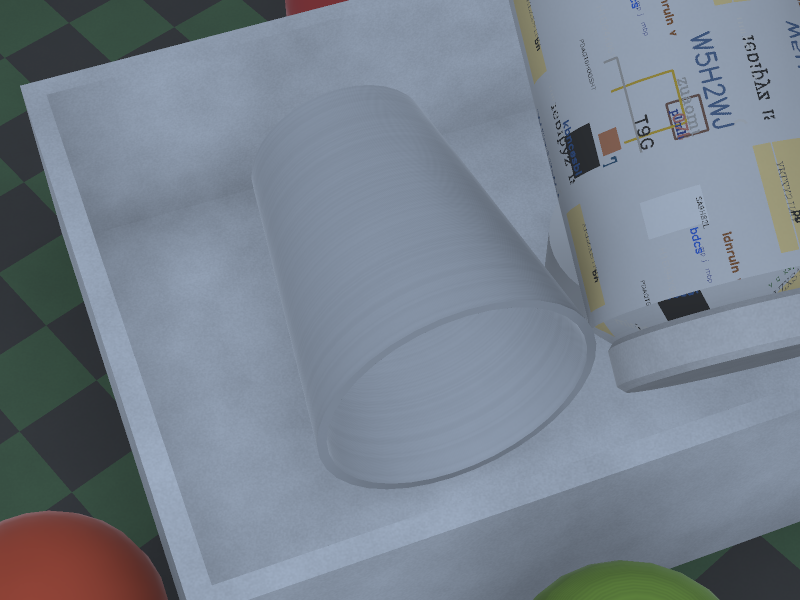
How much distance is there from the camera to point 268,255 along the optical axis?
538mm

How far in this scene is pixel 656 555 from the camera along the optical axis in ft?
1.49

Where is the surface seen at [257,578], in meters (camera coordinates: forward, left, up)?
(0.382, 0.036, -0.071)

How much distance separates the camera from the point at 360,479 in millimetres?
462

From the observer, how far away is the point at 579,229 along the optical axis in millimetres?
435

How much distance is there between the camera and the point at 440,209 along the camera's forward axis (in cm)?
44.2

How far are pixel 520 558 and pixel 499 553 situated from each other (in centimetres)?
1.0

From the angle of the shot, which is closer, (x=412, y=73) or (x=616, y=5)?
(x=616, y=5)

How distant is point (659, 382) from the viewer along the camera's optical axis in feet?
1.43

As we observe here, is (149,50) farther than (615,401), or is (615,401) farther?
(149,50)

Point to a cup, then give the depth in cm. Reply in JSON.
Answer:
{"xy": [398, 274], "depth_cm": 42.5}

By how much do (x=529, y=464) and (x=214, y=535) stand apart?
0.338 ft

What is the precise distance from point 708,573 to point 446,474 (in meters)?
0.09

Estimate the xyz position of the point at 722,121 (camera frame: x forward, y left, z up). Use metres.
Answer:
(0.407, -0.087, 0.048)

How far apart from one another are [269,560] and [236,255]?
0.12 metres

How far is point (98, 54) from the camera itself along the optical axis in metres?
0.60

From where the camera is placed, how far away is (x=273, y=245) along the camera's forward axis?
0.47 metres

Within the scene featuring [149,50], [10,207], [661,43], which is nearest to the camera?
[661,43]
